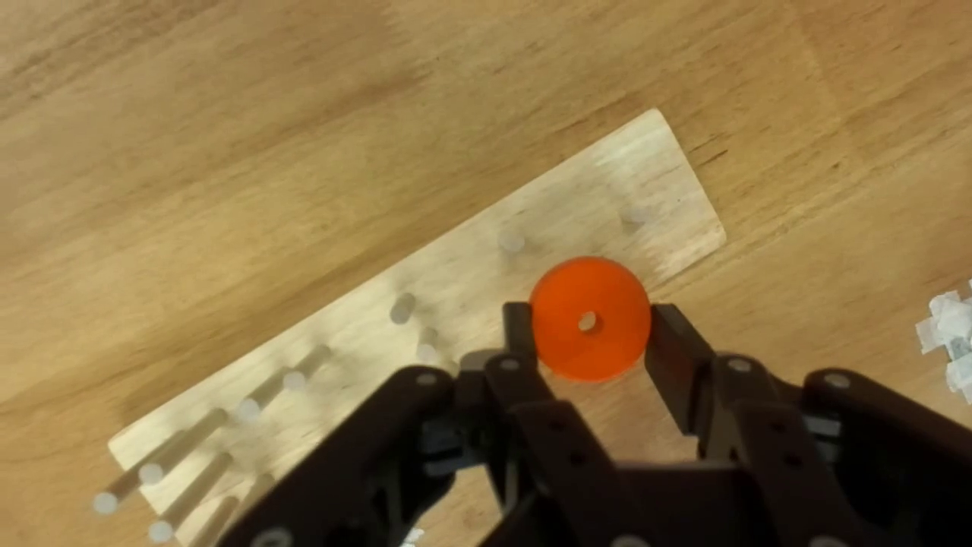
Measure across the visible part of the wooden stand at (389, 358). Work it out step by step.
Physical span: about 21.4 cm
Opposite edges: (150, 503), (695, 174)
Apparent span = sqrt((695 - 150)^2 + (503 - 174)^2) = 637 px
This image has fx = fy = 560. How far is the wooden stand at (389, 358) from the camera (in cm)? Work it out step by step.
Distance = focal length * physical span / apparent span = 560 * 21.4 / 637 = 18.8 cm
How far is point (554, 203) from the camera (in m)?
0.19
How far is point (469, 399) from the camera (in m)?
0.12
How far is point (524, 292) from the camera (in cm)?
19.2
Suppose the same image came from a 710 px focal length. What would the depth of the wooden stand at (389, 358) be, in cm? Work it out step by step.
Distance = focal length * physical span / apparent span = 710 * 21.4 / 637 = 23.9 cm
